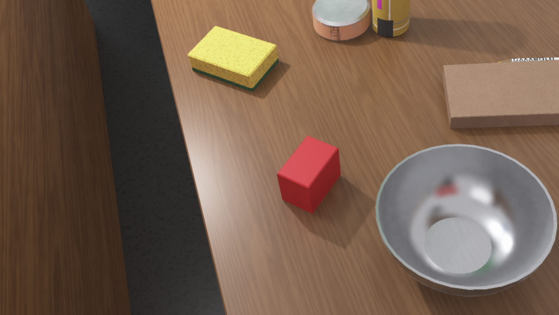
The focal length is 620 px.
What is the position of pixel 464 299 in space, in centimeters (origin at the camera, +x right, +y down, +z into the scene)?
(18.9, 14.5, 63.4)

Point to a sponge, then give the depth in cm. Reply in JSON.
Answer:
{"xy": [234, 58], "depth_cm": 87.0}

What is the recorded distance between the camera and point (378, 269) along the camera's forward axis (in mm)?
669

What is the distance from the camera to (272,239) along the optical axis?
27.96 inches

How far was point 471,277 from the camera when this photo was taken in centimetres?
64.2

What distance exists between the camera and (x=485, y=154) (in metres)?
0.670

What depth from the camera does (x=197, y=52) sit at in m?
0.889

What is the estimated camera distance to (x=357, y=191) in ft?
2.418

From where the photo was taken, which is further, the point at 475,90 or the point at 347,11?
the point at 347,11

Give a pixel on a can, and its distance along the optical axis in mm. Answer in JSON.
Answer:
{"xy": [340, 19], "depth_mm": 890}

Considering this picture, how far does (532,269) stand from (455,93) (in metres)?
0.284

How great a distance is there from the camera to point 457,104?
0.775 meters

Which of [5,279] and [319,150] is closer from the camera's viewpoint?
[319,150]

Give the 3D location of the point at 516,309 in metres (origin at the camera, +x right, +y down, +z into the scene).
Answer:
(0.237, 0.152, 0.620)

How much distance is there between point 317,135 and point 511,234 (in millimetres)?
267

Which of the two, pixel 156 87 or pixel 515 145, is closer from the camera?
pixel 515 145

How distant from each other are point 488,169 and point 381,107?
186 mm

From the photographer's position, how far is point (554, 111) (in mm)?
748

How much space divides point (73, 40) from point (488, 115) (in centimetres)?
128.6

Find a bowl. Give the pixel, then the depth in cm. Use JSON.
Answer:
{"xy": [465, 219], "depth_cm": 68.9}

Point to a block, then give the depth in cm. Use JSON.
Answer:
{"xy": [309, 174], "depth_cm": 69.6}
